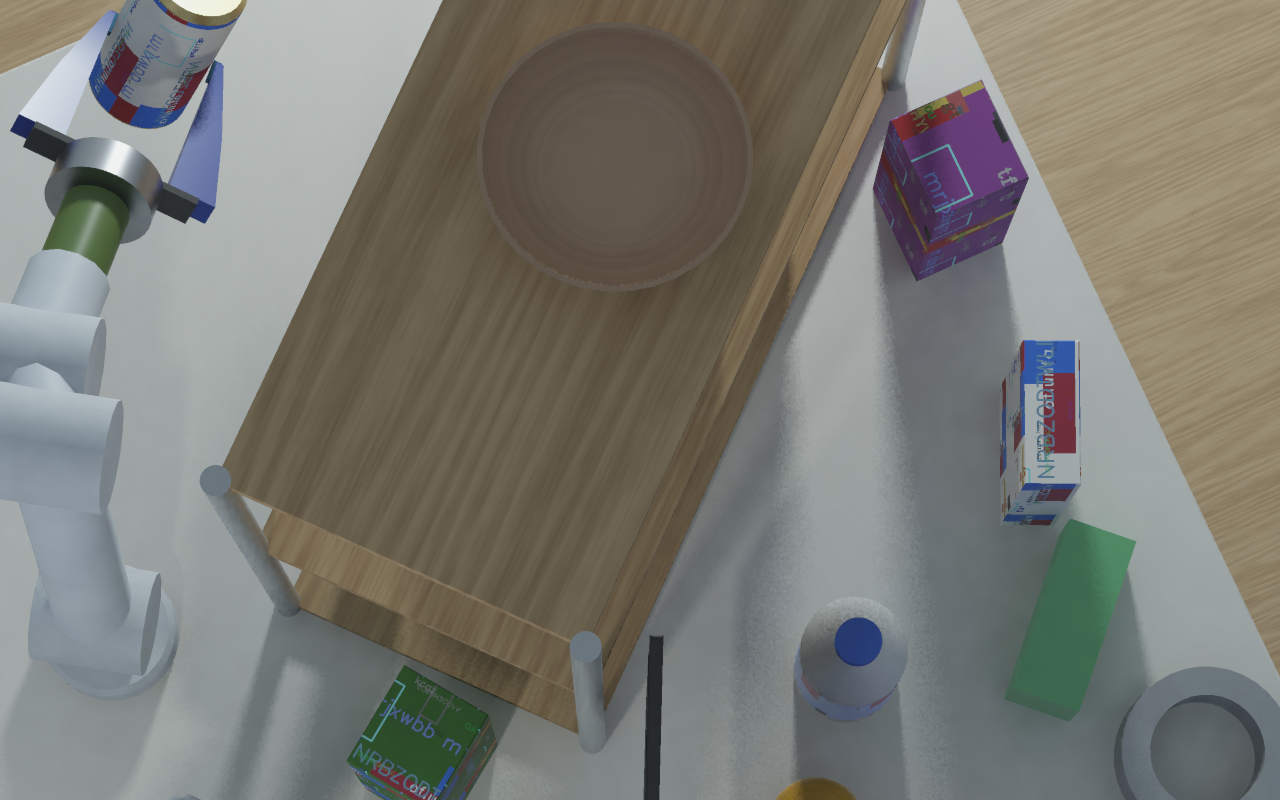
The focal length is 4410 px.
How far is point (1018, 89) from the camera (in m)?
3.989
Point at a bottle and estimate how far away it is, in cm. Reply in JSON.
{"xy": [850, 659], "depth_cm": 279.3}
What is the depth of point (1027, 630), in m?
2.963
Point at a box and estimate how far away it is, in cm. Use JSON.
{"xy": [423, 743], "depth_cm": 274.8}
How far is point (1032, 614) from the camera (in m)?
2.971
